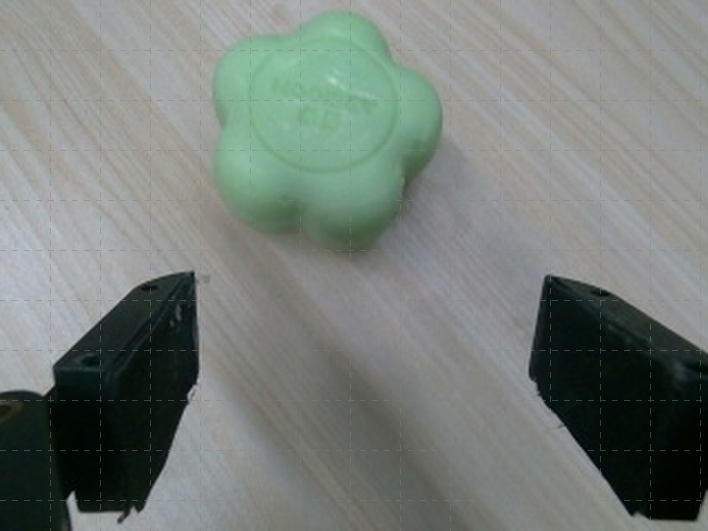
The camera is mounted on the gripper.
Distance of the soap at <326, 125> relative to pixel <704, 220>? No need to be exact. 13 cm
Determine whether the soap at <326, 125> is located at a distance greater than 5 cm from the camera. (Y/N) Y
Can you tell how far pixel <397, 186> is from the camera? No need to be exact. 13 cm
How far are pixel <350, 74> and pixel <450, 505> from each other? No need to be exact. 12 cm
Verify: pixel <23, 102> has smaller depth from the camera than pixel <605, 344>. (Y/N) N
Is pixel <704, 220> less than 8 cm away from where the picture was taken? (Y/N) N
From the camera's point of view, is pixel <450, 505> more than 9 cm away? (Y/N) Y
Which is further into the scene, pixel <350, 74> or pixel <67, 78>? pixel <67, 78>
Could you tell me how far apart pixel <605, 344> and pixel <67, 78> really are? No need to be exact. 17 cm
